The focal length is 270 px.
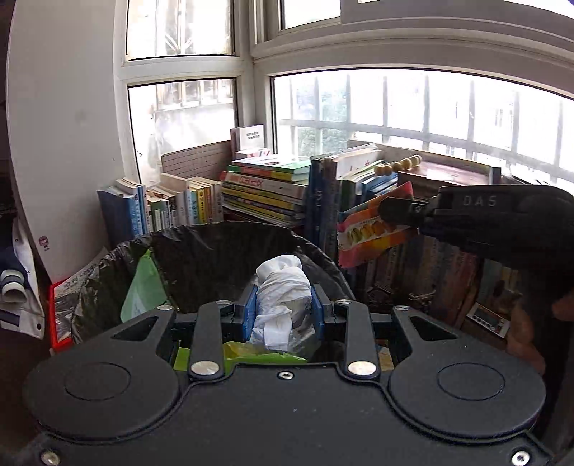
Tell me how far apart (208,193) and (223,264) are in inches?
12.01

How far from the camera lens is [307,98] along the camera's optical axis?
78.1cm

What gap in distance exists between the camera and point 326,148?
2.689 feet

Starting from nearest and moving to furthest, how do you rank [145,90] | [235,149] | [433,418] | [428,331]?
[433,418] < [428,331] < [145,90] < [235,149]

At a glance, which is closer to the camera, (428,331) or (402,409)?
(402,409)

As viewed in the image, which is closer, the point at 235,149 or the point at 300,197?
the point at 300,197

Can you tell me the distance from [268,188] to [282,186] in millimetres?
42

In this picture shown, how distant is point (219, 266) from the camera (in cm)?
37.0

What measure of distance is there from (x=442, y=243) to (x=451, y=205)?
327 millimetres

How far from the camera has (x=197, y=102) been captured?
73.5 cm

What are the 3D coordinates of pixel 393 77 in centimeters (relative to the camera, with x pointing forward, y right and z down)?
(58.0, 28.2, -38.7)

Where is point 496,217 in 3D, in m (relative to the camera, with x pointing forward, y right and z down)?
(0.099, 0.101, -0.004)

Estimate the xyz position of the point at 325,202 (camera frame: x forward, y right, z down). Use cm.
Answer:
(50.0, 7.6, -4.5)

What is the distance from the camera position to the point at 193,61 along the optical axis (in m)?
0.648

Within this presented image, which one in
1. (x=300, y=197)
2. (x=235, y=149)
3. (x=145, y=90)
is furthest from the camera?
(x=235, y=149)

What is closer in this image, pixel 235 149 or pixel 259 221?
pixel 259 221

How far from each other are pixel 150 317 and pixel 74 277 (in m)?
0.681

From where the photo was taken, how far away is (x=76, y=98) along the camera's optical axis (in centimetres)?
43.8

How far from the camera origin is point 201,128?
0.772 meters

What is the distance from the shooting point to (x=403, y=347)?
0.238ft

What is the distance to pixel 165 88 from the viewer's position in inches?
25.47

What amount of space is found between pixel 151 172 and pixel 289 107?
478 millimetres

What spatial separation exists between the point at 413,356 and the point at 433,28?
22.63 inches
